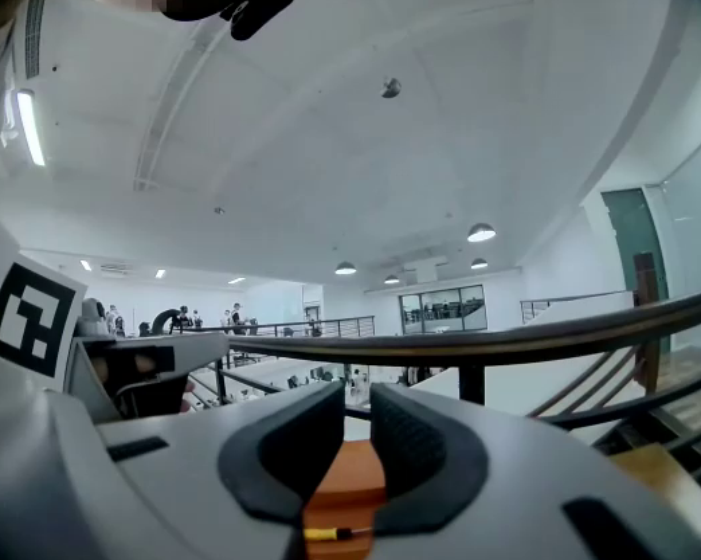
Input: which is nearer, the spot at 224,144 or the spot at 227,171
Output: The spot at 224,144
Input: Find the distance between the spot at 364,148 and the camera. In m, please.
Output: 2.54 metres
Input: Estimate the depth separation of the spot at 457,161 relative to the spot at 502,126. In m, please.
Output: 0.73 metres
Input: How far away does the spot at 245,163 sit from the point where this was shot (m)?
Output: 2.58 metres
